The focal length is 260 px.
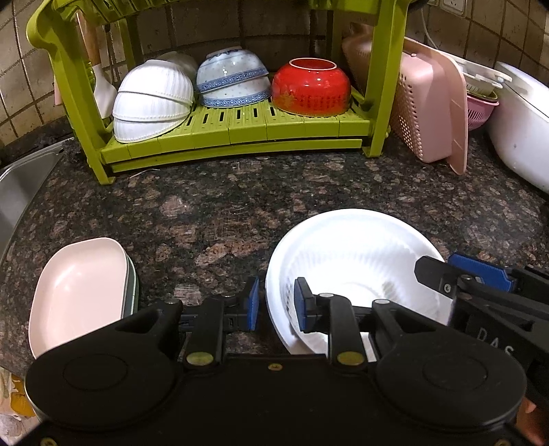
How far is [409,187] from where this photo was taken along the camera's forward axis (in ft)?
1.014

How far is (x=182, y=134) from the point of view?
0.304 metres

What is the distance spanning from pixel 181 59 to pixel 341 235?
0.427 meters

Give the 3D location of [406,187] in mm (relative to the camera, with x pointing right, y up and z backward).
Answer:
(173, 48, -309)

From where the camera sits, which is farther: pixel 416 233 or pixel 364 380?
pixel 416 233

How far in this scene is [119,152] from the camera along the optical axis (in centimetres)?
29.9

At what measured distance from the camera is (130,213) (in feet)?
0.938

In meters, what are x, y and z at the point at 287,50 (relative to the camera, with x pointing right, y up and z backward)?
(0.023, 0.377, -0.468)

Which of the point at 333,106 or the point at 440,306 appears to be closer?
the point at 440,306

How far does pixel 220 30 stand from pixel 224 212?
1.365ft

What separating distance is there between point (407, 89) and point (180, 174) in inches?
12.58

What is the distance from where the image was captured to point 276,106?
1.131 feet

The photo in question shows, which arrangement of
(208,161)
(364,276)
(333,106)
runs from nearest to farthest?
(364,276) → (333,106) → (208,161)

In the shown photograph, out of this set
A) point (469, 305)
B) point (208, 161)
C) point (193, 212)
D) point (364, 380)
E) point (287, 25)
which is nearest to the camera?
point (364, 380)

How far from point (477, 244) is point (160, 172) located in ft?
1.435

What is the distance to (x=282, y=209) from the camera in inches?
11.20

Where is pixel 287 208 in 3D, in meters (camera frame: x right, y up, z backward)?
(0.011, 0.017, -0.285)

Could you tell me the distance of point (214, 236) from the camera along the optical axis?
0.261 m

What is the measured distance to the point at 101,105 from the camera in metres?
0.327

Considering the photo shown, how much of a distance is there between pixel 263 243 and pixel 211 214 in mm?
72

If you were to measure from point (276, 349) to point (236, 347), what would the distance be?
0.032 metres

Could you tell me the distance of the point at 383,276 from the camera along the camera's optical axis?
0.191 meters

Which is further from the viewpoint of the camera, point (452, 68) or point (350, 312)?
point (452, 68)
